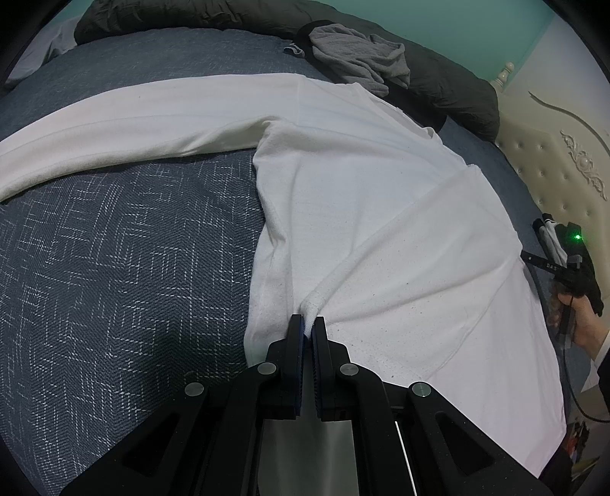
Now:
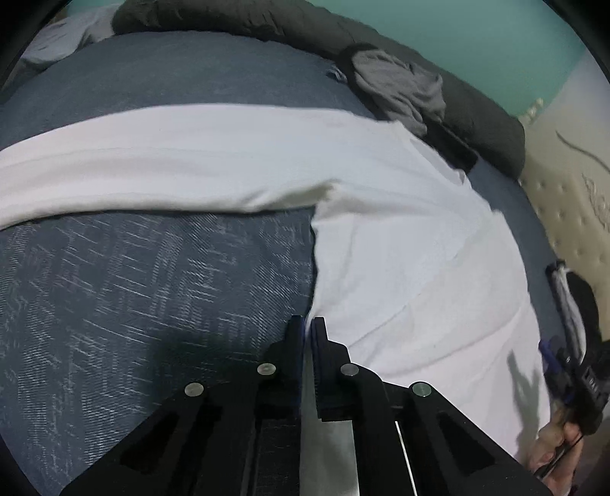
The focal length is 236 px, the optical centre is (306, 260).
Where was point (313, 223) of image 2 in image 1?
[254, 161]
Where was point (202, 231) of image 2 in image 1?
[141, 177]
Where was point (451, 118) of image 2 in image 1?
[418, 86]
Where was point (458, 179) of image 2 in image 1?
[426, 134]
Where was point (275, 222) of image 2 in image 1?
[213, 163]
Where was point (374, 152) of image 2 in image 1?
[326, 105]
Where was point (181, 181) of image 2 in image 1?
[125, 138]
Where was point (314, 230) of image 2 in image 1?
[254, 167]
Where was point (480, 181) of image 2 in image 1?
[453, 141]
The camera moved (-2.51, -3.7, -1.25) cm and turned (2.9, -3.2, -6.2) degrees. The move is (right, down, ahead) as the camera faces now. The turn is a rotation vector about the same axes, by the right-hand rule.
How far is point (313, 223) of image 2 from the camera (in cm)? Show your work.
In image 1: (254, 161)
Lens distortion: too large to triangulate
Estimated depth ≈ 16.3 cm
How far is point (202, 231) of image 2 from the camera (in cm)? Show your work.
In image 1: (141, 177)
Lens distortion: too large to triangulate
Estimated depth ≈ 13.2 cm
